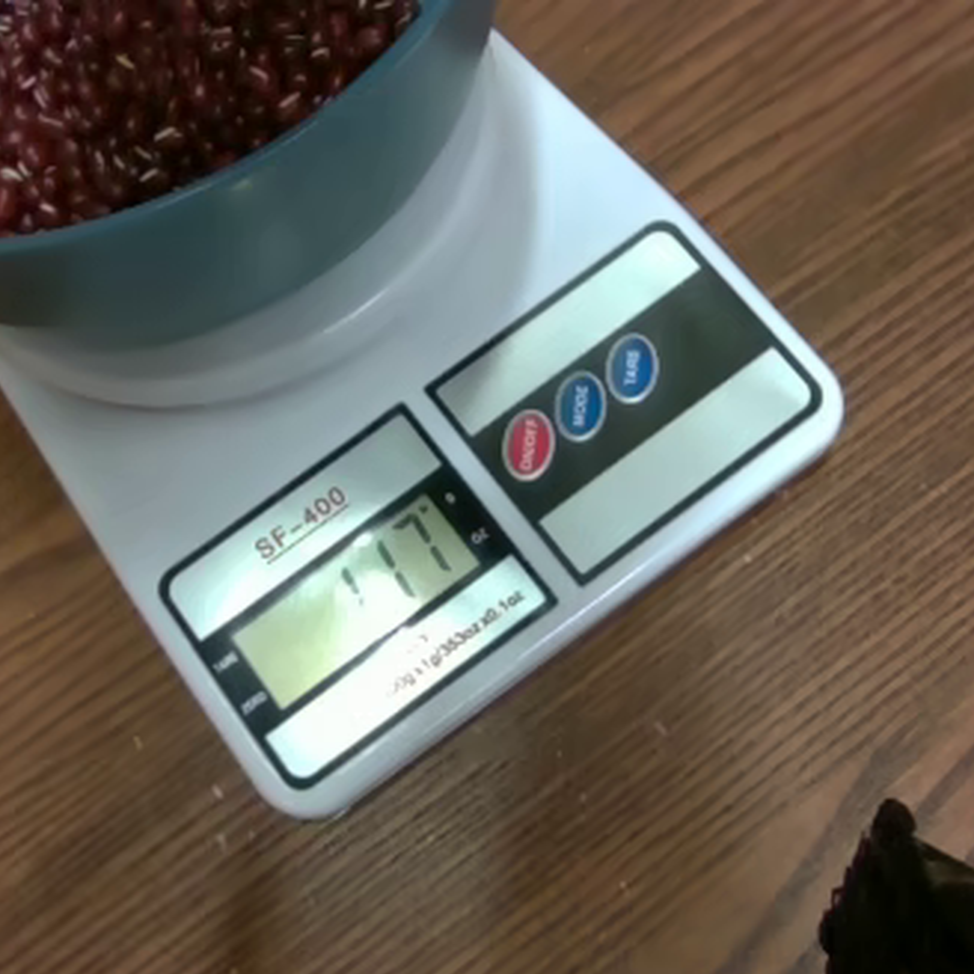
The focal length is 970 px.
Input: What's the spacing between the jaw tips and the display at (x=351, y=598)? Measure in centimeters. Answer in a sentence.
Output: The straight-line distance between the gripper tips and the display at (x=351, y=598) is 11.2cm.
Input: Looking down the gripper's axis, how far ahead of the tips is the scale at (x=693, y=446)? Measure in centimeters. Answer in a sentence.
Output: Looking down the gripper's axis, the fingertips are behind the scale at (x=693, y=446) by 12.3cm.
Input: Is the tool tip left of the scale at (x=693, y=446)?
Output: Yes.
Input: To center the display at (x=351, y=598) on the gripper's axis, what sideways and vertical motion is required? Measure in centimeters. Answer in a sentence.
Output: In the gripper's own frame, pointing the fingers straight at the display at (x=351, y=598) calls for a shift of 0.9cm left and 3.0cm down.
